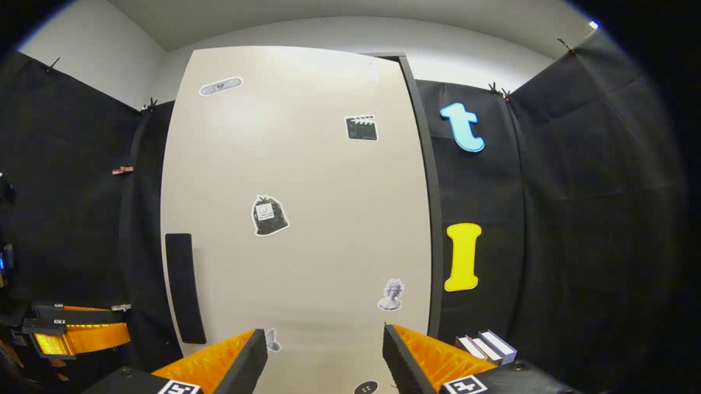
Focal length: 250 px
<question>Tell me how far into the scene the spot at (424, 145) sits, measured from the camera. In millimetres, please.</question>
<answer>Approximately 369 millimetres.</answer>
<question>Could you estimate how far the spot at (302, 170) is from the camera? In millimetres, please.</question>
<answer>Looks like 323 millimetres.</answer>
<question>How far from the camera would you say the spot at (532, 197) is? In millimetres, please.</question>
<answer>It's about 880 millimetres away.</answer>
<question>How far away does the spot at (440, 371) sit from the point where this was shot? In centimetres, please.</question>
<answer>About 8 centimetres from the camera.</answer>
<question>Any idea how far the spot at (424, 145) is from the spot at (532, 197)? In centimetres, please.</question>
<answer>Approximately 86 centimetres.</answer>
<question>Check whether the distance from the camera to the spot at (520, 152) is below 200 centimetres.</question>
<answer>Yes</answer>
